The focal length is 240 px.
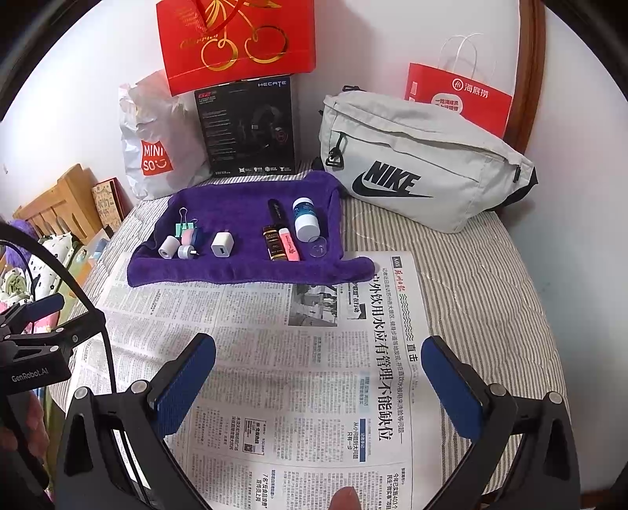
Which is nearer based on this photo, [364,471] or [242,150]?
[364,471]

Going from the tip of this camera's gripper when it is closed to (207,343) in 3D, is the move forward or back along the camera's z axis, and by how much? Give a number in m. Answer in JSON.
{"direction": "back", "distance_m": 0.033}

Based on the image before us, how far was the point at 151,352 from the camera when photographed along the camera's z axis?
0.25 metres

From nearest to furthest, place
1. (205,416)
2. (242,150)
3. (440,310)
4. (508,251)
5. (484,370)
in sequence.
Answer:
(205,416)
(484,370)
(440,310)
(508,251)
(242,150)

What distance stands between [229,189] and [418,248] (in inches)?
14.61

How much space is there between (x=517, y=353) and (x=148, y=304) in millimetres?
555

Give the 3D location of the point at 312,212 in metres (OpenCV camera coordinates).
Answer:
(-0.011, -0.086, 0.374)

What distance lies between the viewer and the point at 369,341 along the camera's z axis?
0.27 m

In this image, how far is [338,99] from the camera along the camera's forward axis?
13.87 inches

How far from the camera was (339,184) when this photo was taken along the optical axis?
0.41 metres

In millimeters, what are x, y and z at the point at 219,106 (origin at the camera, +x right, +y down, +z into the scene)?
(-206, -333, 387)

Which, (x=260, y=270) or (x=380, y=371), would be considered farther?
(x=260, y=270)

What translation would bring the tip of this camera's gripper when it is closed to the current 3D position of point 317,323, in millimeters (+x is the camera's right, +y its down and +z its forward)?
(-4, 32, 161)

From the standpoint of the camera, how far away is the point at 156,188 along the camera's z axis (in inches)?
18.22

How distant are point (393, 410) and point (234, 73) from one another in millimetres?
589

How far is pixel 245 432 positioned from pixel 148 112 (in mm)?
544

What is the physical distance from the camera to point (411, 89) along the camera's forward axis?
1.208 ft

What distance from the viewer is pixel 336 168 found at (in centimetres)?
42.2

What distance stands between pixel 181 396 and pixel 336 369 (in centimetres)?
20.2

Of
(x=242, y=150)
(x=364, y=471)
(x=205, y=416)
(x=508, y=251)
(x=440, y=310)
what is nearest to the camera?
(x=364, y=471)

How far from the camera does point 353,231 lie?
39.6 cm

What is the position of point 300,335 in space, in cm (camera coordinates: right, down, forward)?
(-2.2, 8.1, 27.9)

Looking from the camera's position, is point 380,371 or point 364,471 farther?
point 380,371

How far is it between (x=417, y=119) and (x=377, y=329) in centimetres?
34.5

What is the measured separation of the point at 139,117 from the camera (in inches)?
11.51

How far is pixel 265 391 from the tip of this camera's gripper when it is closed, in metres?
0.15

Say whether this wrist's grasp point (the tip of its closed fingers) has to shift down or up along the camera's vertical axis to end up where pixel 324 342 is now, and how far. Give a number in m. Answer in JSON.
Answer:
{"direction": "down", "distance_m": 0.051}
